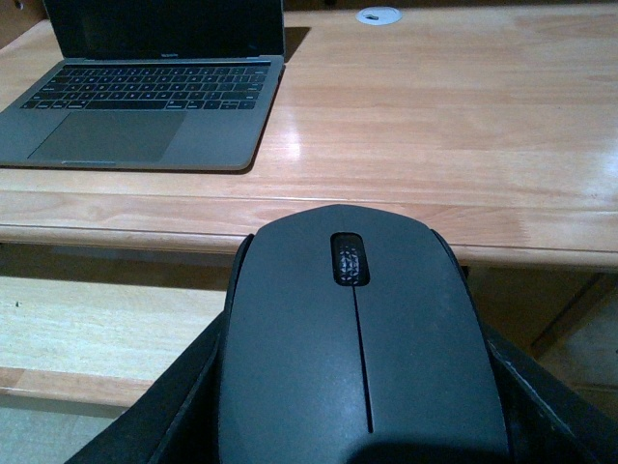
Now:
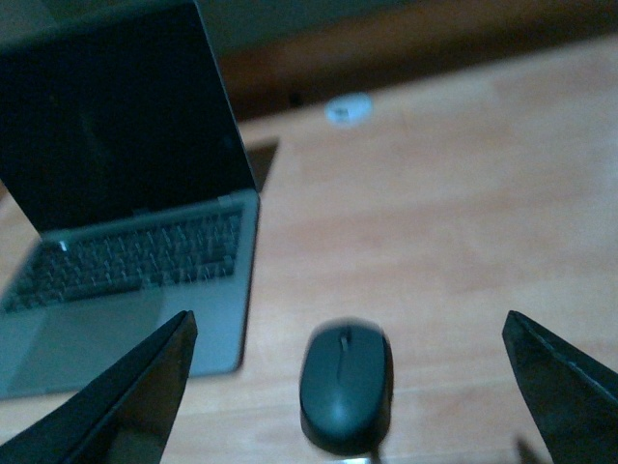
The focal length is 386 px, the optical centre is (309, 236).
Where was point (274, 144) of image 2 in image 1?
[305, 31]
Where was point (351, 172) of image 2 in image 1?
[373, 60]
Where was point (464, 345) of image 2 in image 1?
[449, 180]
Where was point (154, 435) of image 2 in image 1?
on the gripper
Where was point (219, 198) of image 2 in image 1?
[248, 58]
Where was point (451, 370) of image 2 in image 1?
[434, 193]
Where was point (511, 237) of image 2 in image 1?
[504, 120]
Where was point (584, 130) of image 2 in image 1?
[586, 61]
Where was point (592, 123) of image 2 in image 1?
[594, 57]
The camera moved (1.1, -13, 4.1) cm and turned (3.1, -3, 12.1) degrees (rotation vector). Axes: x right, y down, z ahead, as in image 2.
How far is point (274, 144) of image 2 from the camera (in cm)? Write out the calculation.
In image 1: (305, 31)
Lens distortion: small
Corrected for the turn = (305, 31) rotated by (-3.1, 3, -12.1) degrees = (285, 60)
Shift in y = 60 - 144 = -84 px
Pixels from centre = 60 - 236 = -176 px
Depth = (focal length × move down - pixels from centre × move ahead) / shift = (386 × (-13) - (-176) × 4.1) / (-84) = (-5018 - (-721.6)) / (-84) = -4296.4 / (-84) = 51.1 cm
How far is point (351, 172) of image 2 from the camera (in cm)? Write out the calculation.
In image 1: (373, 60)
Lens distortion: small
Corrected for the turn = (373, 60) rotated by (-3.1, 3, -12.1) degrees = (356, 72)
Shift in y = 72 - 172 = -100 px
Pixels from centre = 72 - 236 = -164 px
Depth = (focal length × move down - pixels from centre × move ahead) / shift = (386 × (-13) - (-164) × 4.1) / (-100) = (-5018 - (-672.4)) / (-100) = -4345.6 / (-100) = 43.5 cm
